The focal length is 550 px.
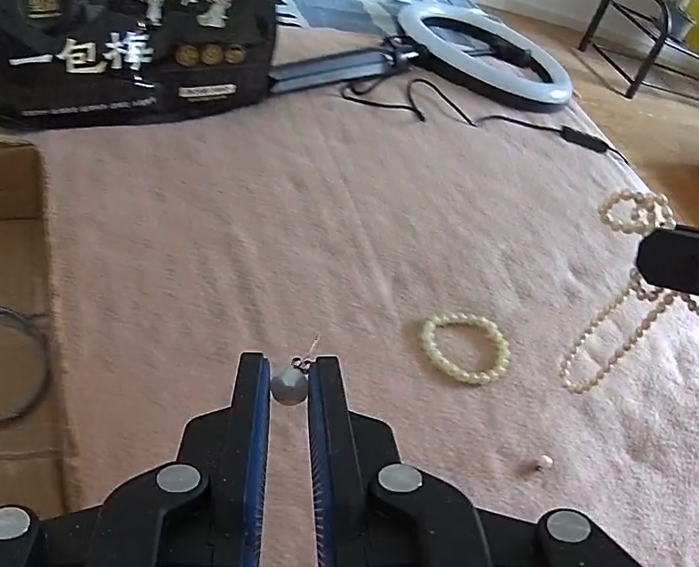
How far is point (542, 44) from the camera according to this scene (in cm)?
180.2

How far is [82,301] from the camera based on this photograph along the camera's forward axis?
0.290 m

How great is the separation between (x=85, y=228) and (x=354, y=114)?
27.7 centimetres

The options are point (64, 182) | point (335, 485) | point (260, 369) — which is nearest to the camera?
point (335, 485)

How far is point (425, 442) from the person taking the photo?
1.002 ft

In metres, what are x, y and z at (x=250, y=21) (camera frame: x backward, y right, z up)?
(-0.402, -0.076, 0.210)

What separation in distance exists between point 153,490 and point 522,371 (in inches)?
12.63

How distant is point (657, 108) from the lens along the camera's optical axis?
1.803 metres

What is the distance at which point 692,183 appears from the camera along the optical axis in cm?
148.0

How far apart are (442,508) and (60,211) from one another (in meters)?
0.329

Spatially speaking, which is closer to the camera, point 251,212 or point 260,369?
point 260,369

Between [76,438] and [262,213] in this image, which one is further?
[262,213]

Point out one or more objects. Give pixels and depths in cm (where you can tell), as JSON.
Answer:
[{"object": "pearl necklace", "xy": [604, 348]}, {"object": "small grey bead earring", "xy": [288, 385], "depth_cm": 12.2}, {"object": "pink blanket", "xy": [328, 241], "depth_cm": 38.1}, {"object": "black bag", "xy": [132, 28], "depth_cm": 36.0}, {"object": "cream bead bracelet", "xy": [463, 348]}]

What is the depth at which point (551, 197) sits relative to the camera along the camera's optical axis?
1.676ft

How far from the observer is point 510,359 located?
36.3 centimetres

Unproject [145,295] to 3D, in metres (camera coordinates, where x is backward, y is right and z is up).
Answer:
(-0.307, -0.119, -0.009)

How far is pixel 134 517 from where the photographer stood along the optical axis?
7.1cm

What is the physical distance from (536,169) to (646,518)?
0.354 metres
